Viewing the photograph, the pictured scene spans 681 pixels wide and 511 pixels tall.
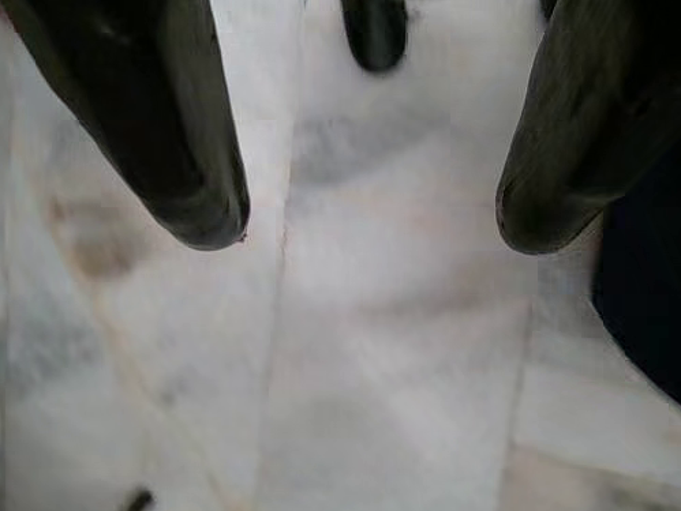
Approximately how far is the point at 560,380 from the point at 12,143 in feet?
2.304

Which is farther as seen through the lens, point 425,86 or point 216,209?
point 425,86

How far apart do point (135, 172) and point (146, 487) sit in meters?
0.735

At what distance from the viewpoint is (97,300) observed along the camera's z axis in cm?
66.7

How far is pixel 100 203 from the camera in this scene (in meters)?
0.649

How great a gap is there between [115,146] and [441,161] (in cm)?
58.2

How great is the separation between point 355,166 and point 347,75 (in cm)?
10.0

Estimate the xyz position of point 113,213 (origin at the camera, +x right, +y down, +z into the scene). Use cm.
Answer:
(-26.4, -4.9, 64.9)

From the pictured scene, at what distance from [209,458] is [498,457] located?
363mm

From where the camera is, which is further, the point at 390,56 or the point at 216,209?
the point at 390,56

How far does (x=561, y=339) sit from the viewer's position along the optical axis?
0.639 metres

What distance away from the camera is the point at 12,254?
665mm

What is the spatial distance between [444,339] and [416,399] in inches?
3.20

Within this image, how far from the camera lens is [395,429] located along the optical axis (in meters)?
0.660

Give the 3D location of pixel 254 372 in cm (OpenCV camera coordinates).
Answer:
(-10.4, 14.3, 66.6)

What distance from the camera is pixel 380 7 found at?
573 mm

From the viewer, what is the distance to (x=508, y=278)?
0.639m

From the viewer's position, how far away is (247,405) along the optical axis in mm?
672

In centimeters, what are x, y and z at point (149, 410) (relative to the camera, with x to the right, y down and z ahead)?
(-23.9, 19.5, 68.4)

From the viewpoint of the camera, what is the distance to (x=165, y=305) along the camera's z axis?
25.98 inches

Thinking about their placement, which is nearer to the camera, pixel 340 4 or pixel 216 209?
pixel 216 209
